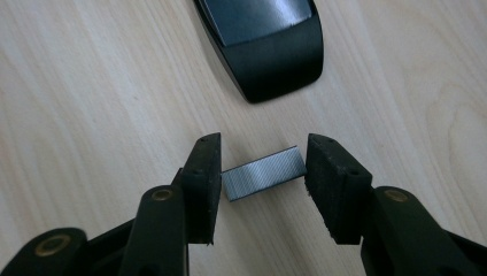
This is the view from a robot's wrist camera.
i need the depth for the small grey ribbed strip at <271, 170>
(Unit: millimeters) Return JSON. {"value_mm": 86}
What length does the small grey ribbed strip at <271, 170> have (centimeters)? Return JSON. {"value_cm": 2.9}
